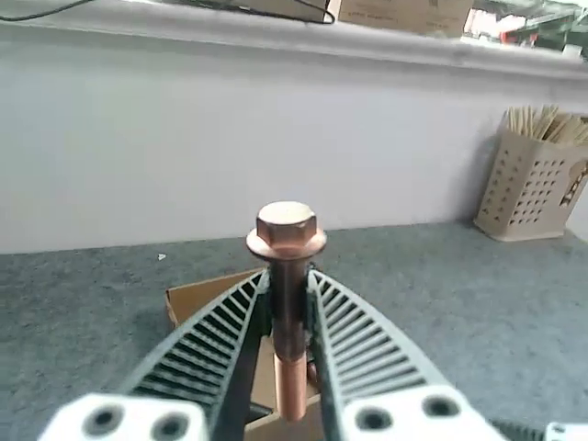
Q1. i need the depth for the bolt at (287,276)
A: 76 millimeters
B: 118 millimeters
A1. B: 118 millimeters

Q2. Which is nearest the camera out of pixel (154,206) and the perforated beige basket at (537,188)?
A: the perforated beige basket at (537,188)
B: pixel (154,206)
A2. B: pixel (154,206)

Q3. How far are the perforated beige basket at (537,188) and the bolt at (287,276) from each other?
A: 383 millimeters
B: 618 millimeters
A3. B: 618 millimeters

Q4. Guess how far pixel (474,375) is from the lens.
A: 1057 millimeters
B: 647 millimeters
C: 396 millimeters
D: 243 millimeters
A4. C: 396 millimeters

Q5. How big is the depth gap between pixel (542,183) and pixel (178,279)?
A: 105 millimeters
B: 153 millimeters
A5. B: 153 millimeters

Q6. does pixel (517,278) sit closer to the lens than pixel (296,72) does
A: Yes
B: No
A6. B: No

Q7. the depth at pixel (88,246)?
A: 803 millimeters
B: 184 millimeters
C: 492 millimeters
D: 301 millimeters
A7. C: 492 millimeters

